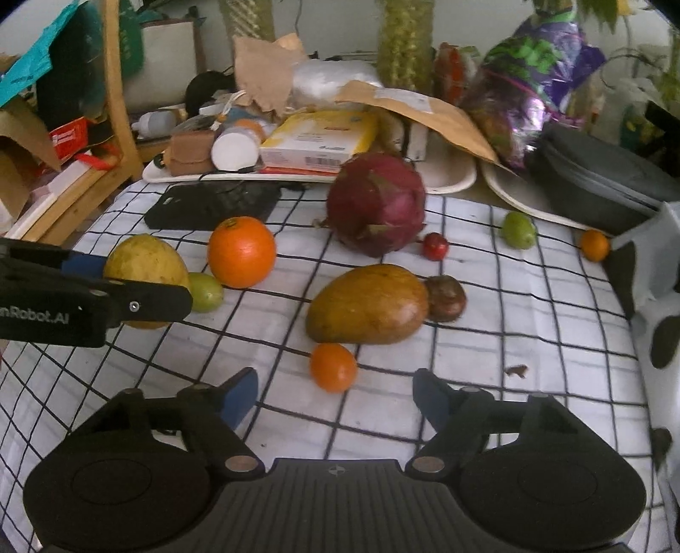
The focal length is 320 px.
**Question:** If this photo were rotated a quarter turn anticlockwise, which part would the green fruit near <518, 231> end up in, top or bottom?
**Answer:** Top.

**Question:** Suppose a toss meant for the small orange fruit near <242, 246> hit the dragon fruit near <376, 196> instead. Did it go wide to the left or right of the target, as seen by the camera?
**Answer:** Right.

**Question:** Nudging the green fruit near <518, 231> so it sits further from the image's vertical centre line means moving it which way, right or left?
**Answer:** Right.

**Question:** A person stands opposite the camera, facing it. Is 'reach left from the dragon fruit near <376, 196>' the right advice for getting the small orange fruit near <242, 246>?
**Answer:** No.

**Question:** If both were moved onto an empty tray, which would take up less of its surface, the dragon fruit near <376, 196> or the green fruit near <518, 231>?
**Answer:** The green fruit.

